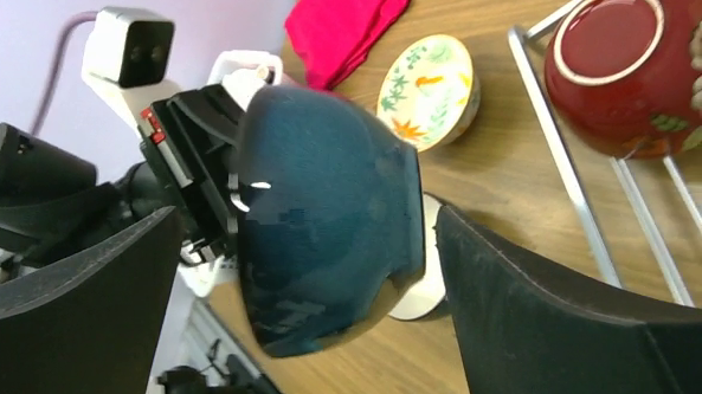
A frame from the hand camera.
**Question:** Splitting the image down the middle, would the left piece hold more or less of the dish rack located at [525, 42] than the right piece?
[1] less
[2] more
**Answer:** 1

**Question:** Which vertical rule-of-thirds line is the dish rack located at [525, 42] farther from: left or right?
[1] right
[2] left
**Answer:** 2

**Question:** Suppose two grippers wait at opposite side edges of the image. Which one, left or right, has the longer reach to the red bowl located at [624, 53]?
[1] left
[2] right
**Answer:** 1

